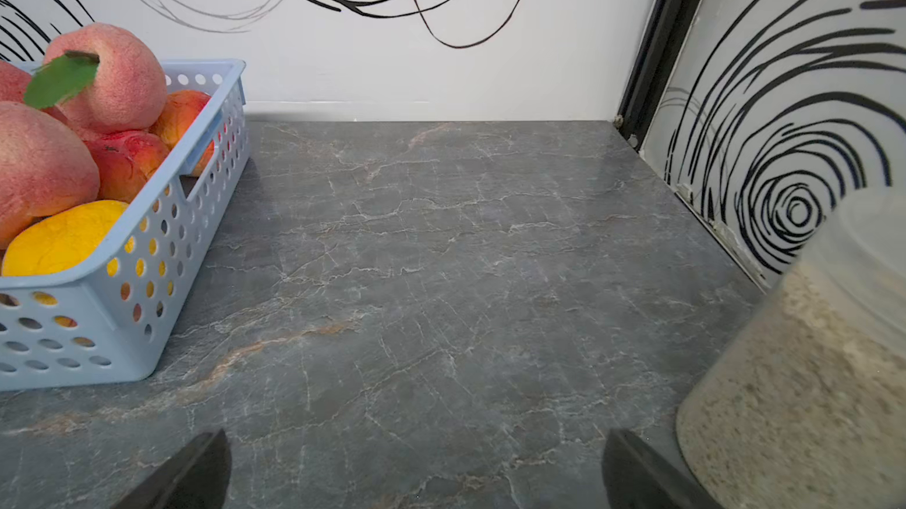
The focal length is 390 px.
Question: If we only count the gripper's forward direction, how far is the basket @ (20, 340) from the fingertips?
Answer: ~7.2 centimeters

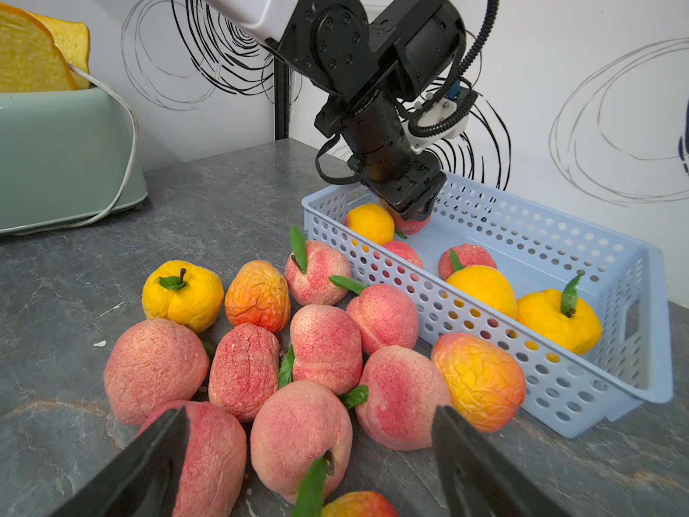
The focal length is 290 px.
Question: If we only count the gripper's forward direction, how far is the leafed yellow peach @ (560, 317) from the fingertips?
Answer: ~15.8 centimeters

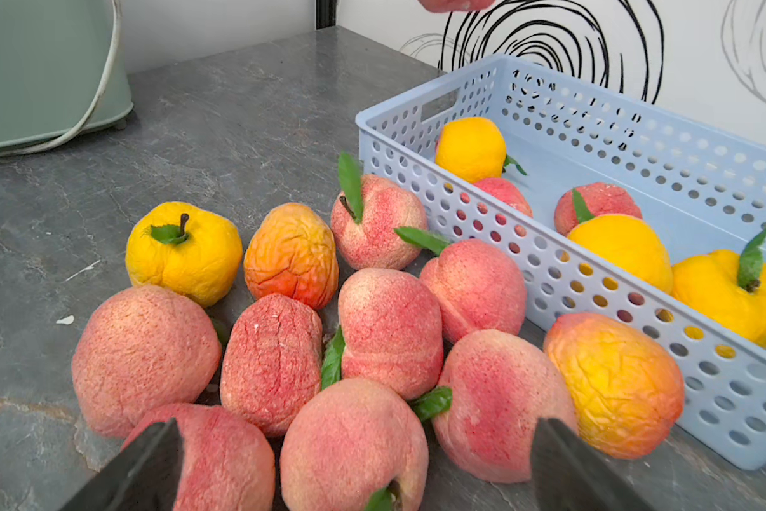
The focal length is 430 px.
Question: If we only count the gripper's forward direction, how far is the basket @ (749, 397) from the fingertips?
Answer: ~9.5 centimeters

